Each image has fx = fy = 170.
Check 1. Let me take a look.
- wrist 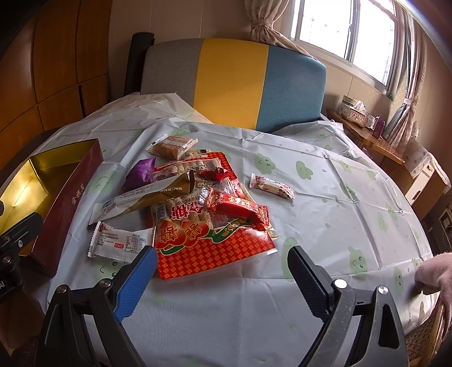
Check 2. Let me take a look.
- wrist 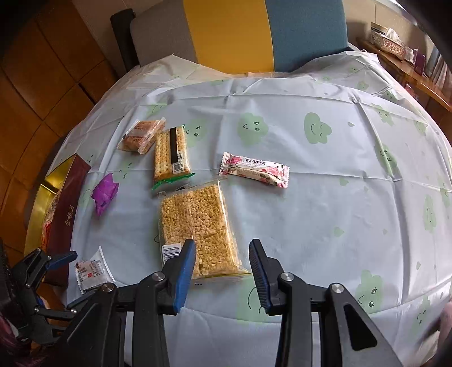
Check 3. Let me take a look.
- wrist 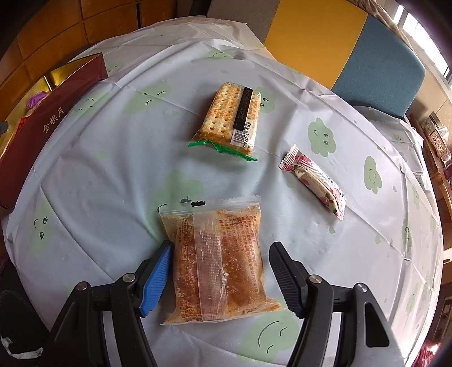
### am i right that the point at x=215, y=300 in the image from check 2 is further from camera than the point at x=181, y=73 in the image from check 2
no

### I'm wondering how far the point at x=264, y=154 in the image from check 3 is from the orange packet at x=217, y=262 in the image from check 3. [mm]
107mm

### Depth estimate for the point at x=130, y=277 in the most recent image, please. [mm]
72mm

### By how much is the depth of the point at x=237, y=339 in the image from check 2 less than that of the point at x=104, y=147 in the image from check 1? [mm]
218mm

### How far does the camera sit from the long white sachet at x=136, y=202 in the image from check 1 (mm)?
205mm

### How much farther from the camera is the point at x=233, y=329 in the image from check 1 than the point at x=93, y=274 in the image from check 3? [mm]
39mm

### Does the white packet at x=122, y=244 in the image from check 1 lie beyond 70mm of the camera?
yes

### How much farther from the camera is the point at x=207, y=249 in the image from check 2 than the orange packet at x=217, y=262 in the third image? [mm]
55mm

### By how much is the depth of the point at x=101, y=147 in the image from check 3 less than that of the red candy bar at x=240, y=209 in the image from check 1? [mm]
68mm

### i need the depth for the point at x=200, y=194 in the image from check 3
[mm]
134mm

